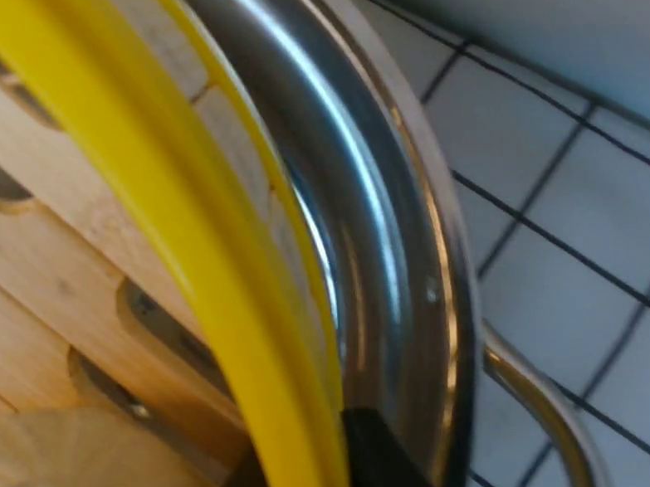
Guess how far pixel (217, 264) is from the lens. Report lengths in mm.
It's 65 mm away.

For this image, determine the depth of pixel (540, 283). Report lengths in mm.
244 mm, roughly.

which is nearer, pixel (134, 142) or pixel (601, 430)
The nearer one is pixel (134, 142).

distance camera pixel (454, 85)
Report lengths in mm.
Roughly 254 mm from the viewpoint.

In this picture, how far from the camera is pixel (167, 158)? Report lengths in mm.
That's 62 mm.

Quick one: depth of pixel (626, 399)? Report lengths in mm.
I'd say 237 mm.

